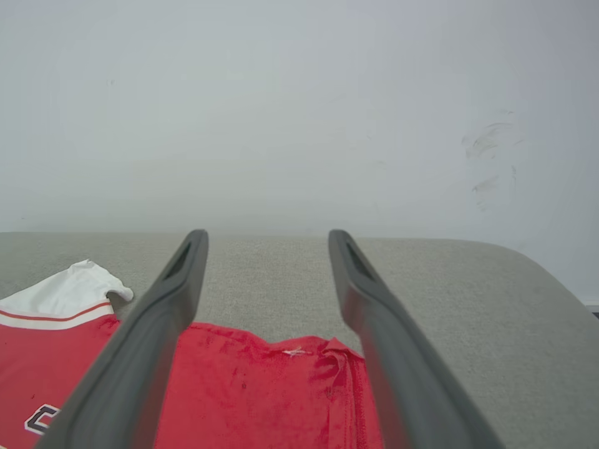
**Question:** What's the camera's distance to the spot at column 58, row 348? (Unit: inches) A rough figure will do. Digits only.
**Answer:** 11

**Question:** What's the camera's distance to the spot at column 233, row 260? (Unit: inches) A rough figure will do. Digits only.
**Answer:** 17

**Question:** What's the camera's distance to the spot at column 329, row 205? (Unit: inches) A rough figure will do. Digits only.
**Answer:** 27

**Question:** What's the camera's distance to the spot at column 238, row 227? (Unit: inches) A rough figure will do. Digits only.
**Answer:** 28

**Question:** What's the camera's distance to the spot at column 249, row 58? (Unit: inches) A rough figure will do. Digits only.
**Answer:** 22

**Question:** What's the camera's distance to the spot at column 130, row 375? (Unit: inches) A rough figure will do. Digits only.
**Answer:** 2

